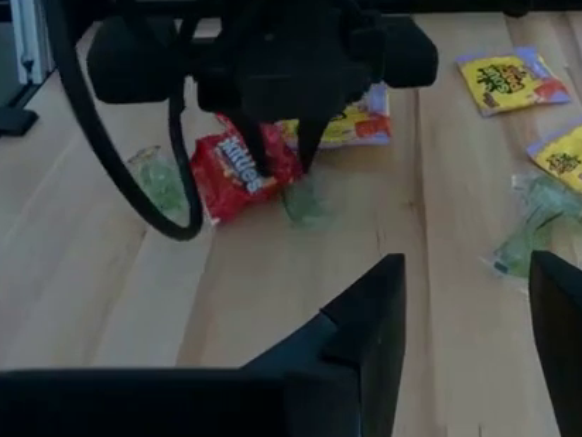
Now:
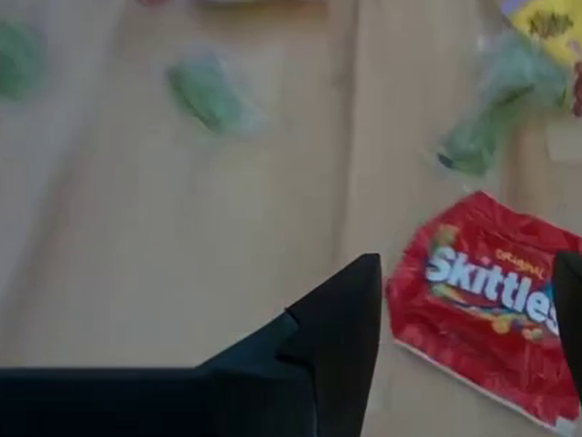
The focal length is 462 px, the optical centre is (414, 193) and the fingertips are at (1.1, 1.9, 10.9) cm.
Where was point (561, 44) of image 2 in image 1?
[575, 177]
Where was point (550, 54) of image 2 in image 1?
[568, 185]
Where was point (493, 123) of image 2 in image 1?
[534, 238]
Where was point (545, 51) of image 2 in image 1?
[565, 183]
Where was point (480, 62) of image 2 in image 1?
[518, 193]
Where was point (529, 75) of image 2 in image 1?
[557, 203]
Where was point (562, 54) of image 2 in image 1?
[577, 185]
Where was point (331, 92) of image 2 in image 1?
[407, 213]
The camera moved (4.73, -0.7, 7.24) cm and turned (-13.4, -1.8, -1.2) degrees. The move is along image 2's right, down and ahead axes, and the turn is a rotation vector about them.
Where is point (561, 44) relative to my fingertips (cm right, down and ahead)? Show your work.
Match in image 1: (575, 177)
Lens distortion: small
Without the rotation = (575, 177) rotated by (13.4, 1.8, 1.2) degrees = (599, 69)
Disparity in x = 599 - 561 = 38 px
Pixels from centre = 599 - 414 = 185 px
Depth = (focal length * move right - pixels from centre * move ahead) / disparity = (462 * 4.73 - 185 * 7.24) / 38 = (2185.26 - 1339.4) / 38 = 845.86 / 38 = 22.3 cm
Right of the camera = (x - centre x) * depth / focal length = (561 - 414) * 22.3 / 462 = 7.1 cm
Down from the camera = (y - centre y) * depth / focal length = (44 - 193) * 22.3 / 462 = -7.2 cm
From the fingertips = (right, down, depth) - fingertips = (7.1, -7.2, 22.3) - (1.1, 1.9, 10.9) = (6.0, -9.1, 11.4) cm
If I closed now, would that point be between the fingertips? no
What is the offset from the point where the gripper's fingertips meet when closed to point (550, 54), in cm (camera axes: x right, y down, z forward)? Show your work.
Match in image 1: (568, 185)
Lens distortion: small
Without the rotation = (568, 185) rotated by (13.4, 1.8, 1.2) degrees = (591, 77)
Disparity in x = 591 - 550 = 41 px
Pixels from centre = 591 - 414 = 177 px
Depth = (focal length * move right - pixels from centre * move ahead) / disparity = (462 * 4.73 - 177 * 7.24) / 41 = (2185.26 - 1281.48) / 41 = 903.78 / 41 = 22.0 cm
Right of the camera = (x - centre x) * depth / focal length = (550 - 414) * 22.0 / 462 = 6.5 cm
Down from the camera = (y - centre y) * depth / focal length = (54 - 193) * 22.0 / 462 = -6.6 cm
From the fingertips = (right, down, depth) - fingertips = (6.5, -6.6, 22.0) - (1.1, 1.9, 10.9) = (5.4, -8.5, 11.1) cm
If I closed now, would that point be between the fingertips? no
